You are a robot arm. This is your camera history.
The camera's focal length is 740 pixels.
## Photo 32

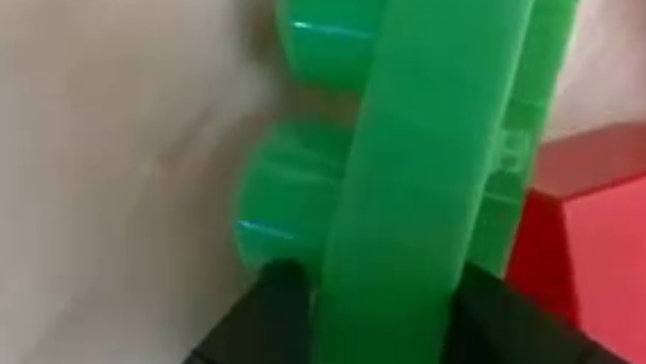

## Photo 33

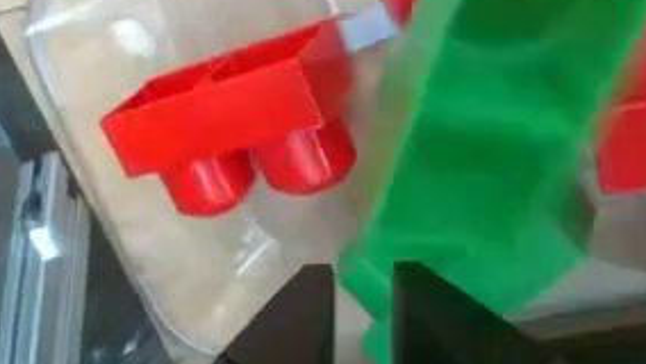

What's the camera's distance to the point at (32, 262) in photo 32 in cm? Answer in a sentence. The point at (32, 262) in photo 32 sits 12.4 centimetres from the camera.
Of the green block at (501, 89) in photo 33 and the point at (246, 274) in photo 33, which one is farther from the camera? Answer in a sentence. As for the point at (246, 274) in photo 33 and the green block at (501, 89) in photo 33, the farther away is the point at (246, 274) in photo 33.
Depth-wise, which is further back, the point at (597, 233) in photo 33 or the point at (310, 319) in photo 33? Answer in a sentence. Of the point at (597, 233) in photo 33 and the point at (310, 319) in photo 33, the more distant from the viewpoint is the point at (597, 233) in photo 33.
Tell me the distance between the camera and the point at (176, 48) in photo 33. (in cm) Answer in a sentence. The point at (176, 48) in photo 33 lies at roughly 22.7 centimetres from the camera.
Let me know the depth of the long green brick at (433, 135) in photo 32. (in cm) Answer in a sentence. From the lens, the long green brick at (433, 135) in photo 32 is about 9.1 centimetres away.
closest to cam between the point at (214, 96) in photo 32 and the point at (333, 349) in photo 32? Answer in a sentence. Between the point at (333, 349) in photo 32 and the point at (214, 96) in photo 32, the nearer to the camera turns out to be the point at (333, 349) in photo 32.
